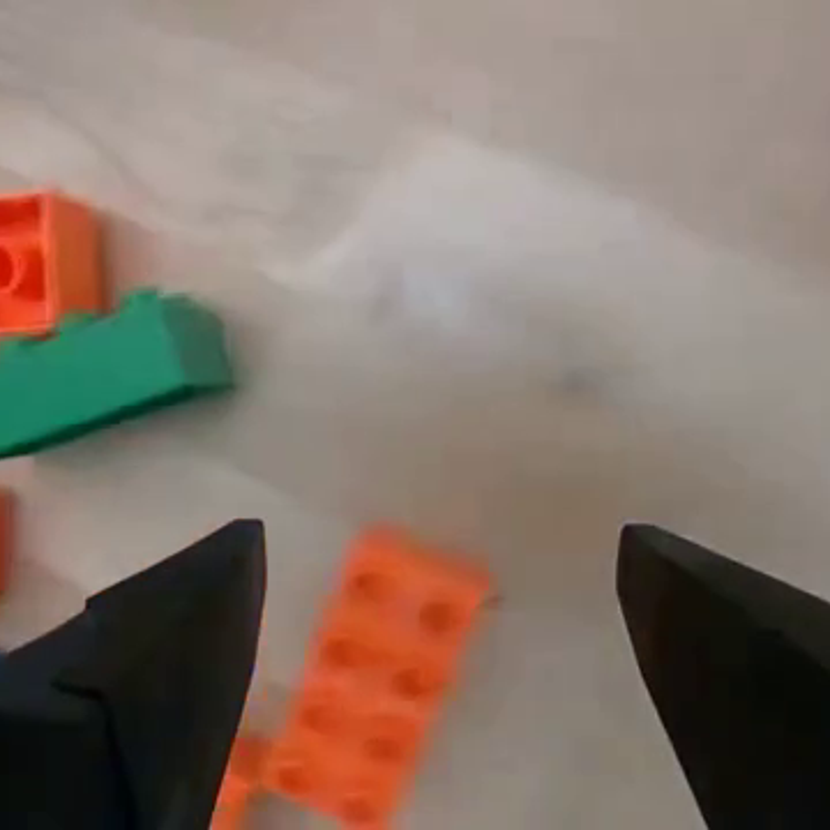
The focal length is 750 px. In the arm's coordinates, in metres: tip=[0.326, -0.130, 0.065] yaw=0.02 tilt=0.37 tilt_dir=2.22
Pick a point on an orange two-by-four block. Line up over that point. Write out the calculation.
Orange two-by-four block: at (411, 591)
Going straight down, the gripper lands at: (494, 478)
Error right in the picture ≈ -0.016 m
Error up in the picture ≈ -0.023 m
Picture right, in the arm's axes = (cos(yaw), sin(yaw)) = (cos(0.02), sin(0.02)) = (1.000, 0.020)
Picture up, in the arm's axes = (-sin(yaw), cos(yaw)) = (-0.020, 1.000)
Move = error right × picture right + error up × picture up = -0.016 × (1.000, 0.020) + (-0.023) × (-0.020, 1.000) = (-0.016, -0.023) m
Target = tip + move = (0.326, -0.130) + (-0.016, -0.023) = (0.310, -0.153) m
Distance to move = √((-0.016)² + (-0.023)²) = 0.028 m
Lined up before the move (within 0.02 m)? 0.028 ≥ 0.02, so no
